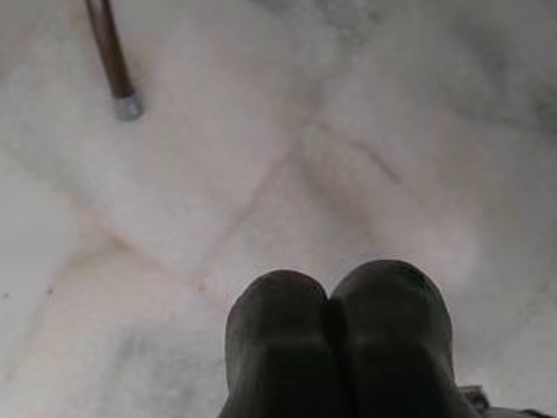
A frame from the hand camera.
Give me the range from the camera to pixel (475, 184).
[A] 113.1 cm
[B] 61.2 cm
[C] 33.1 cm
B

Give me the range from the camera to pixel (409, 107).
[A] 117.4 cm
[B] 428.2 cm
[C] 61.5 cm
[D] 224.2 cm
C

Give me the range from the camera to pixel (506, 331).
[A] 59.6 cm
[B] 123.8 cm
A

